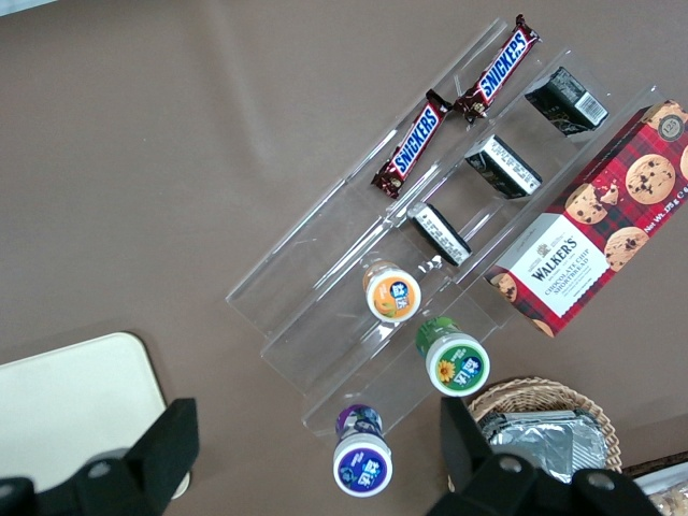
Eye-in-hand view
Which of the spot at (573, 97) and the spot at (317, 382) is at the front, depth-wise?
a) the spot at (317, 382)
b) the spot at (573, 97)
b
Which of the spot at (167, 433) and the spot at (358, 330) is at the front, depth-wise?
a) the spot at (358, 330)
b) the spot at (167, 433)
b
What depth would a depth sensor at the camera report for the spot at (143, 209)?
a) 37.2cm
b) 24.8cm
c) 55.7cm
c
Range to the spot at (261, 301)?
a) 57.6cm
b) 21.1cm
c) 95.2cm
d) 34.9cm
a
